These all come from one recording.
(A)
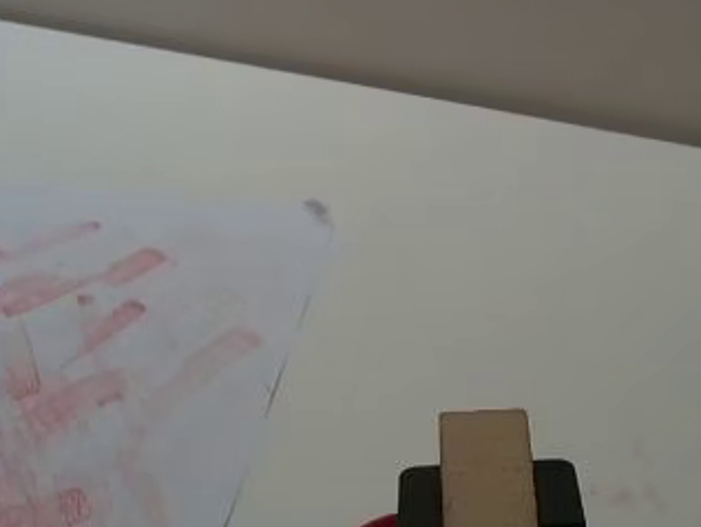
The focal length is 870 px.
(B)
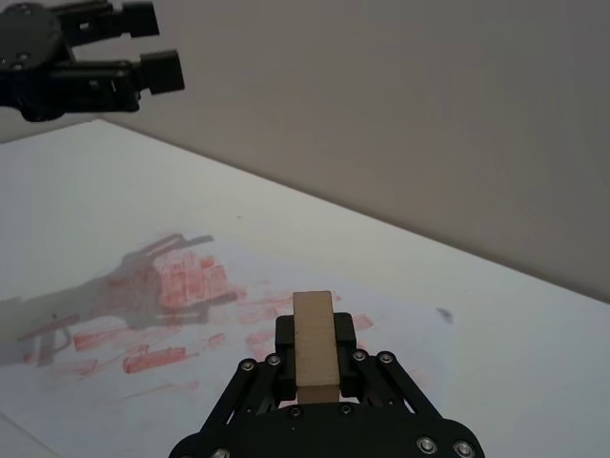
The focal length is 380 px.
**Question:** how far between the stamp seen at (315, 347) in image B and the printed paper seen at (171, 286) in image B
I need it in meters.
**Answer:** The distance is about 0.208 m.

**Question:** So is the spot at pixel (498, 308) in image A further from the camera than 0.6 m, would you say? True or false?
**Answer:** False.

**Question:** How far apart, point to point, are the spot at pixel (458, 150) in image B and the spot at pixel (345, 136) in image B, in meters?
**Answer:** Roughly 0.115 m in a straight line.

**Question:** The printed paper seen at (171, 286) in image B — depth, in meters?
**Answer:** 0.319 m, roughly.

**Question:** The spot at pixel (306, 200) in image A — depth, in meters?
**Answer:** Roughly 0.340 m.

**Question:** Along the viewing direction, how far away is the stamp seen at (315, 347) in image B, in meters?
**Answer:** That's 0.148 m.

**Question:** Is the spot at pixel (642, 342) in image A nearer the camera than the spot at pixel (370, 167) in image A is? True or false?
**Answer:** True.

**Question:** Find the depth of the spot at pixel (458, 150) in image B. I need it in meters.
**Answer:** 0.325 m.

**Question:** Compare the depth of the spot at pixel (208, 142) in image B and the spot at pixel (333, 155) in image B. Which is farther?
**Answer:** The spot at pixel (208, 142) in image B, I'd say.

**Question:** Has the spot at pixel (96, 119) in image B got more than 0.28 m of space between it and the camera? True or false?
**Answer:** True.

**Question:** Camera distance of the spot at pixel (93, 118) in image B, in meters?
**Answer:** Somewhere near 0.625 m.

